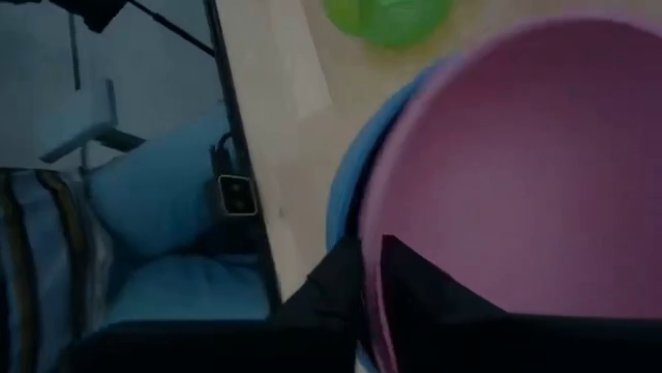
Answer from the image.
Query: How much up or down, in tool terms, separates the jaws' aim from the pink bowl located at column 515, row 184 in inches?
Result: up: 0.3
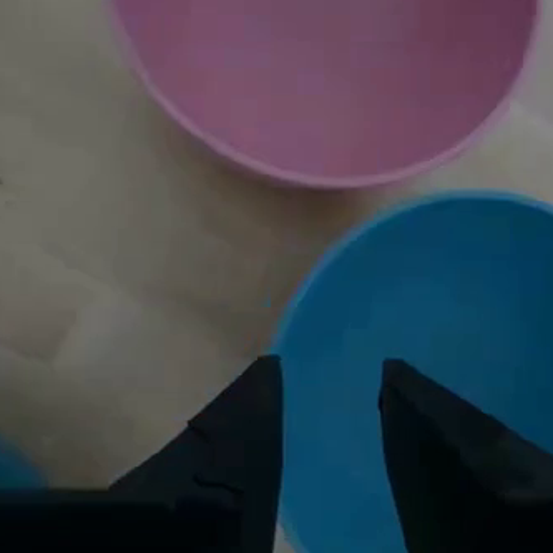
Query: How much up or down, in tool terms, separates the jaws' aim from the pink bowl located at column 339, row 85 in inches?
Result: up: 2.2
